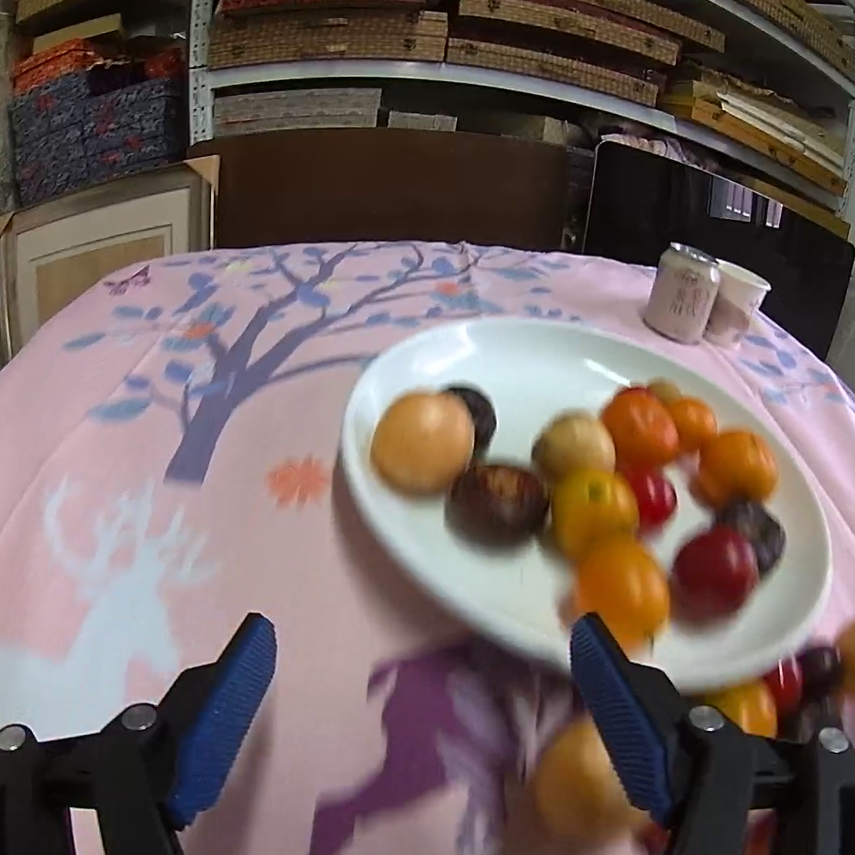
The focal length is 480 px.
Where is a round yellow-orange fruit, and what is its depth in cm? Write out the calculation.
Pixel: (423, 443)
Endpoints: (386, 410), (459, 474)
Apparent size = sqrt((459 - 386)^2 + (474 - 410)^2) = 97 px
Real size: about 4.1 cm
Distance from the camera = focal length * real size / apparent size = 480 * 4.1 / 97 = 20.3 cm
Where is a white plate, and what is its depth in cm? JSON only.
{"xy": [508, 343], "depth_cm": 30.0}
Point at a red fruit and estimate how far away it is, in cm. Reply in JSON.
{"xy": [716, 572], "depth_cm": 15.6}
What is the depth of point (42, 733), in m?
0.120
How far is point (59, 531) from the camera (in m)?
0.184
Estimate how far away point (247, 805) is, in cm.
12.4
